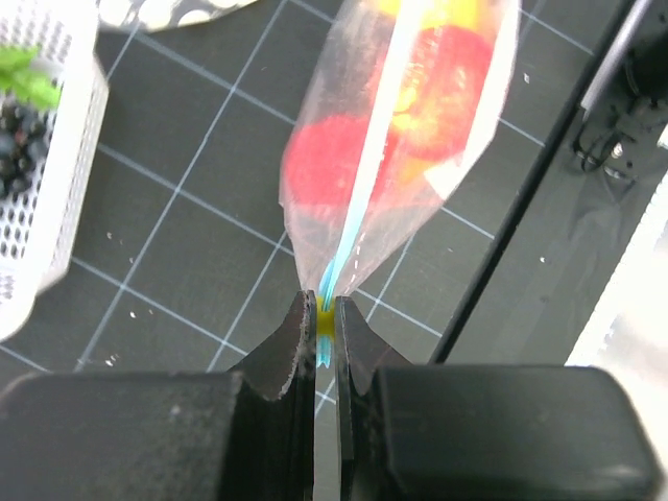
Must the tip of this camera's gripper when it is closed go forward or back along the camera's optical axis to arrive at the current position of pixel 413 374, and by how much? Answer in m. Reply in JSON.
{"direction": "back", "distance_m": 0.115}

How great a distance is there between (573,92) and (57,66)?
0.48 m

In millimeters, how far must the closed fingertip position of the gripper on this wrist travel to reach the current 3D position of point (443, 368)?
116

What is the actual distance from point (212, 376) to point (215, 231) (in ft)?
1.21

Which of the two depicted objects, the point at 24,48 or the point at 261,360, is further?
the point at 24,48

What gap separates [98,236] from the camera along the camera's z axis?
0.38m

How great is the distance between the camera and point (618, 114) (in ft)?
1.28

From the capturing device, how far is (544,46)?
0.40 m

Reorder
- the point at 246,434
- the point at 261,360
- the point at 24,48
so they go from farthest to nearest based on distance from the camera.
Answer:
the point at 24,48 → the point at 261,360 → the point at 246,434

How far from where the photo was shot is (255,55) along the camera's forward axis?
0.39 metres

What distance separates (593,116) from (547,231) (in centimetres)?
11.8

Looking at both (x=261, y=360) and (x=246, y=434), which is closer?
(x=246, y=434)

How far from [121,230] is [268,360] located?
35.4cm

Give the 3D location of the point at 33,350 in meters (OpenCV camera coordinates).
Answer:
(-0.281, 0.091, 0.378)

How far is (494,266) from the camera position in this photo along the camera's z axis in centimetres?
39.6

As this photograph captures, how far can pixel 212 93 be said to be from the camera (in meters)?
0.39

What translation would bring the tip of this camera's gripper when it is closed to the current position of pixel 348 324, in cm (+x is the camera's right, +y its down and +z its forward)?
(0.7, 0.1, -4.1)

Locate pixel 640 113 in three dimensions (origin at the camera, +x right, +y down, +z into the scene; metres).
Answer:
(0.292, -0.133, 0.387)

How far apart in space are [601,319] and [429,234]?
19.0 cm

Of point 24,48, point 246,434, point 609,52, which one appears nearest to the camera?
point 246,434

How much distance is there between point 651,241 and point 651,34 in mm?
197

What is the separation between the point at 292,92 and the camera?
38.9 cm

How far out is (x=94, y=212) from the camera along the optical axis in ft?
1.25

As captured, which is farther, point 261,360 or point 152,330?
point 152,330

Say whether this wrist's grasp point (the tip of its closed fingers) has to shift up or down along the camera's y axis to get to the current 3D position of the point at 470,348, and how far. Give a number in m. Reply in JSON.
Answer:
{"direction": "down", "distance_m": 0.073}

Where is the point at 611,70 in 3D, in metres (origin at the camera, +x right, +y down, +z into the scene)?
(0.268, -0.177, 0.394)

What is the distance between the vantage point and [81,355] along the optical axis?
1.247ft
